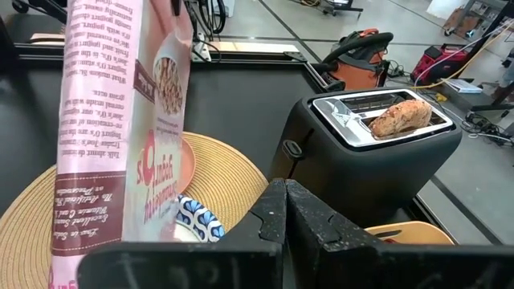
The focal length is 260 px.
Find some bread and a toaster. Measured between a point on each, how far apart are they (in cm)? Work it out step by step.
Bread: pixel (407, 116), depth ≈ 33.0 cm
Toaster: pixel (365, 172), depth ≈ 30.8 cm
Difference across the image ≈ 9.4 cm
Depth difference = 33.0 - 30.8 = 2.2 cm
Total distance = sqrt(difference across the image^2 + depth difference^2) = sqrt(9.4^2 + 2.2^2) = 9.7 cm
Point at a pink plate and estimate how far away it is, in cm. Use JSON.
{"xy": [188, 160], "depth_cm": 45.7}
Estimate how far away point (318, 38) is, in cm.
331.3
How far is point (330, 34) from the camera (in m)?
3.48
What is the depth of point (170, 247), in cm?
3.4
